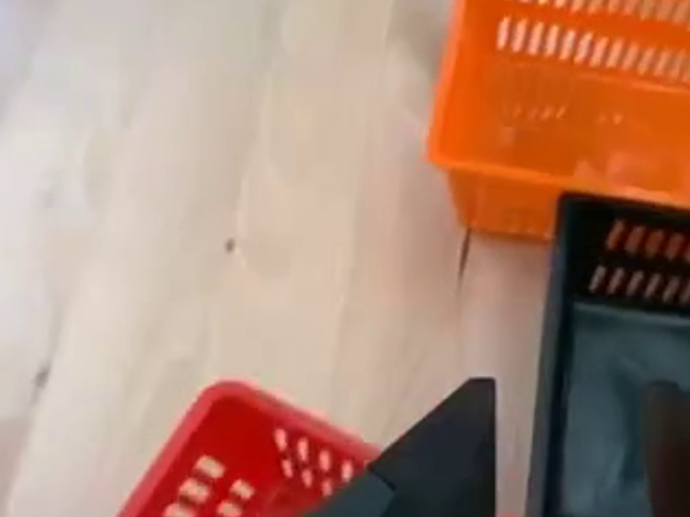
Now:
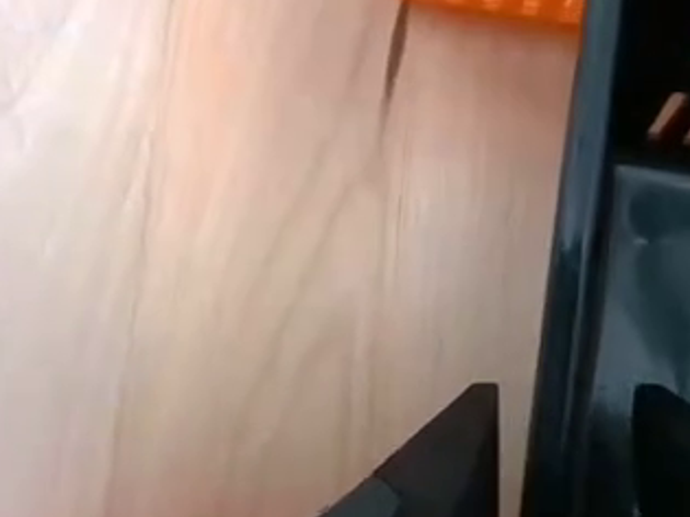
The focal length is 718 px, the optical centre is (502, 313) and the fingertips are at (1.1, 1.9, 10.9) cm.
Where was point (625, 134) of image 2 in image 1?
[576, 287]
